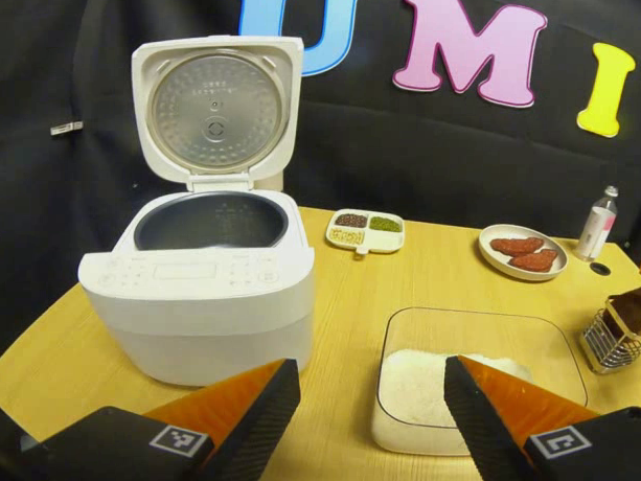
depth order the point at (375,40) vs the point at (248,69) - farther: the point at (375,40)
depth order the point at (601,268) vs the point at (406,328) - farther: the point at (601,268)
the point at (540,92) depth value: 58 centimetres
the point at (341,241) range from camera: 66 centimetres
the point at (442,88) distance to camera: 64 centimetres
